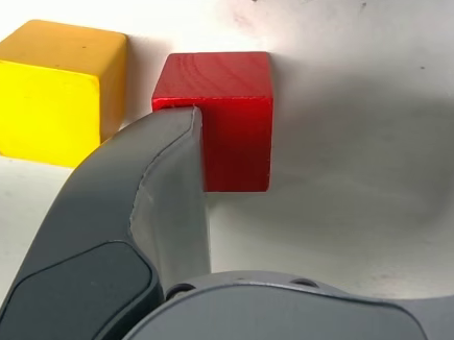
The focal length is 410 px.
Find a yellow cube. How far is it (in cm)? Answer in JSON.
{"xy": [54, 75], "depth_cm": 13.1}
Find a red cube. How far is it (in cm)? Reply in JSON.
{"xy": [228, 85], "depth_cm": 13.6}
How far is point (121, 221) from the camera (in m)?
0.080
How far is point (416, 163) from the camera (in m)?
0.185
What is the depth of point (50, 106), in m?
0.137
